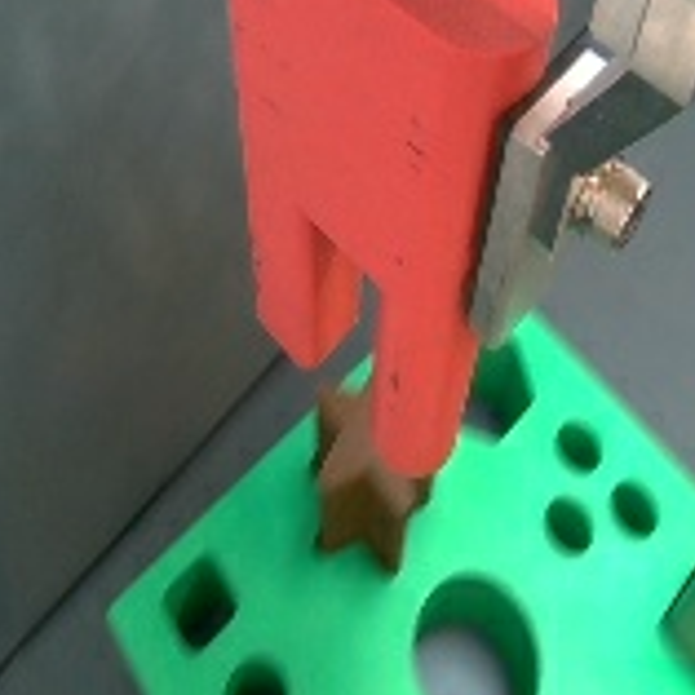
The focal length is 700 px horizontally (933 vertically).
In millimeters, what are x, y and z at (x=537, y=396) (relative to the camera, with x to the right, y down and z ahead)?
(93, 18, 343)

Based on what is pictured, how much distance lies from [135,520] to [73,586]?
0.125 feet

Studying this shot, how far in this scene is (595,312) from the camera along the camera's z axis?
1.411 feet

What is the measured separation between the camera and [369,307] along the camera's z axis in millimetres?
427

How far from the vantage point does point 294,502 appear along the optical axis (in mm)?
317

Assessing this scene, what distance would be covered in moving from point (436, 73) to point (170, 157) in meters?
0.277

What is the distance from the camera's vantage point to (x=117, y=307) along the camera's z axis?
1.140 ft

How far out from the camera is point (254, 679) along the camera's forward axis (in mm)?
302

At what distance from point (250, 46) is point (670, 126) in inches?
17.68

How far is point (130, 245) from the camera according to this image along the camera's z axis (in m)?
0.350

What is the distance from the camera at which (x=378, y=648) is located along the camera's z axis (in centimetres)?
29.0

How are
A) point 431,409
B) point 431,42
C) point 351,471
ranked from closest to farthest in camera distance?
point 431,42
point 431,409
point 351,471

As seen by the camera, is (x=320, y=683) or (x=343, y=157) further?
(x=320, y=683)

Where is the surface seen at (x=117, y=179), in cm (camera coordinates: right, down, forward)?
(-11.6, -6.4, 34.4)

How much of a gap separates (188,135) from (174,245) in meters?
0.045

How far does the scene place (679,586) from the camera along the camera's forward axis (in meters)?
0.304

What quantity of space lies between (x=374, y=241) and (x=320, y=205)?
15 mm

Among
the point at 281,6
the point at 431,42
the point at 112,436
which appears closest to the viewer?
the point at 431,42

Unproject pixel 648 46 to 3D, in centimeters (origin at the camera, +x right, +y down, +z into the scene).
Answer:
(4.1, -3.1, 9.3)

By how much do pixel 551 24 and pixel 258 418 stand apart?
306 mm

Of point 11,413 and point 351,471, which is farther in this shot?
point 11,413

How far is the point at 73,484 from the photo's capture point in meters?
0.340

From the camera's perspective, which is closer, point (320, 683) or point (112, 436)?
point (320, 683)
